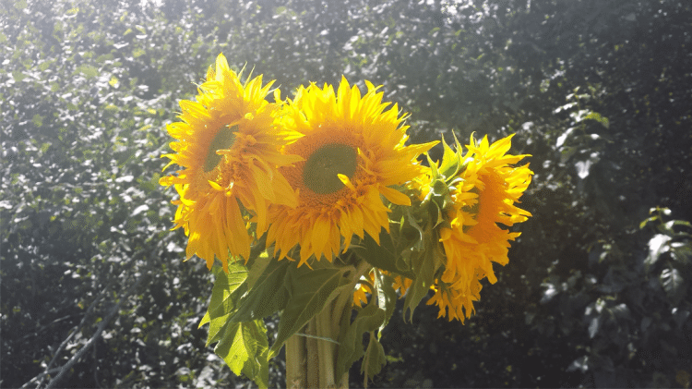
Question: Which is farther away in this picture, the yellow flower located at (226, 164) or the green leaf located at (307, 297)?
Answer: I think the green leaf.

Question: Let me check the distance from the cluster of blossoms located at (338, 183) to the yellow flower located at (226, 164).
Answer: Looks like 3.9in.

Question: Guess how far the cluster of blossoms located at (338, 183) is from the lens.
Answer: Its depth is about 21.9in.

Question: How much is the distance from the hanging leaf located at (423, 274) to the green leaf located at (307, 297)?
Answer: About 4.6in, straight-line.

